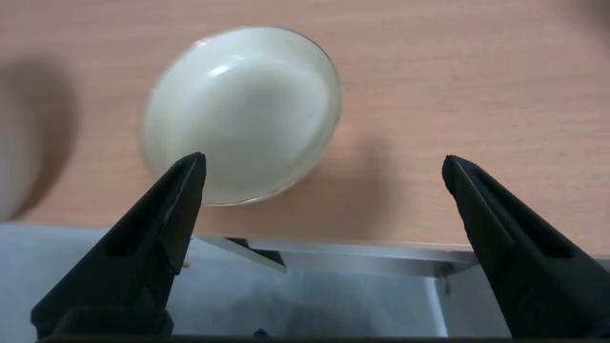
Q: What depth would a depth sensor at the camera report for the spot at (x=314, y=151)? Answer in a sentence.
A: The spot at (x=314, y=151) sits 214 millimetres from the camera.
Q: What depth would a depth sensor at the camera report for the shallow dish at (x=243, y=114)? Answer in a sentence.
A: The shallow dish at (x=243, y=114) sits 250 millimetres from the camera.
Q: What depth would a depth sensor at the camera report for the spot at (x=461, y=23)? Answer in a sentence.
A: The spot at (x=461, y=23) sits 242 millimetres from the camera.
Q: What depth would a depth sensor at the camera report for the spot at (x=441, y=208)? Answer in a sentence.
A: The spot at (x=441, y=208) sits 199 millimetres from the camera.
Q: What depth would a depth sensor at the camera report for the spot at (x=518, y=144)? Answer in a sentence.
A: The spot at (x=518, y=144) sits 205 millimetres from the camera.
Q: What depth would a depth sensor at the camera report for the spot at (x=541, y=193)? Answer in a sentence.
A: The spot at (x=541, y=193) sits 192 millimetres from the camera.
